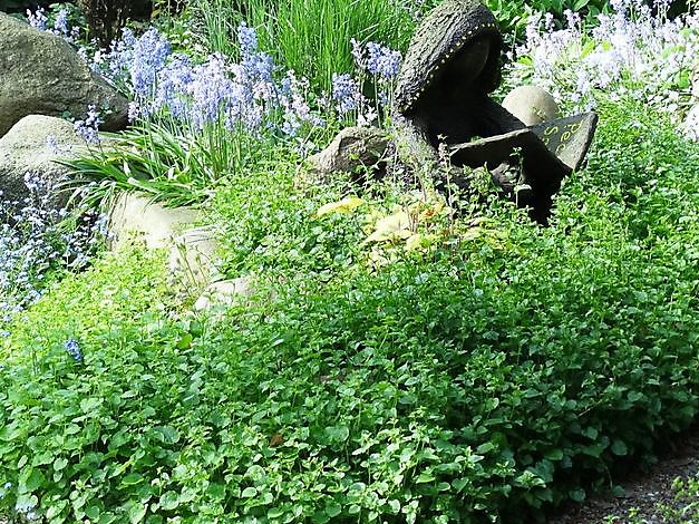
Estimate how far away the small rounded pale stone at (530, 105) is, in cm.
697.7
